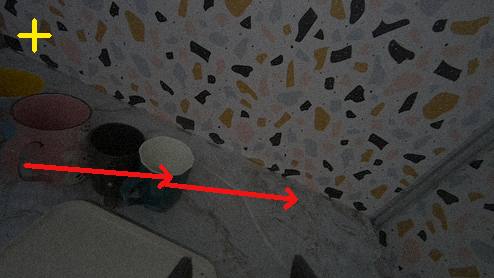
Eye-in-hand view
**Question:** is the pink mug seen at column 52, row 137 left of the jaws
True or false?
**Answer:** true

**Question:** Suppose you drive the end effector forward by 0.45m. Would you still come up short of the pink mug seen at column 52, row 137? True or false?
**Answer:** false

